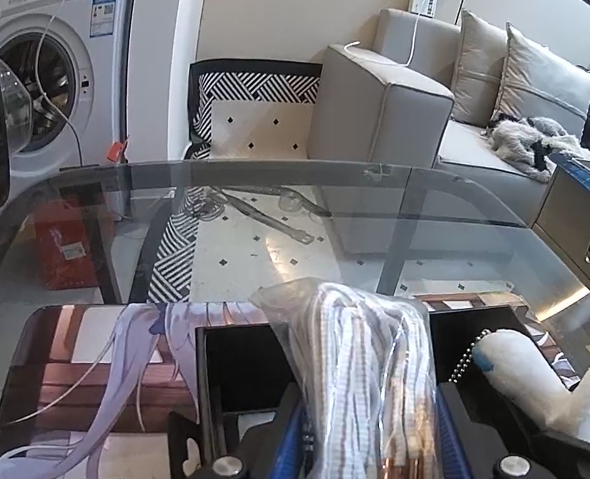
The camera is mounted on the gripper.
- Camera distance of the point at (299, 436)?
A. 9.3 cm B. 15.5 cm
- A
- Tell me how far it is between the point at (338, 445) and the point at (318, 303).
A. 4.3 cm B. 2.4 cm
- A
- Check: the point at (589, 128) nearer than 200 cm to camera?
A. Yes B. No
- A
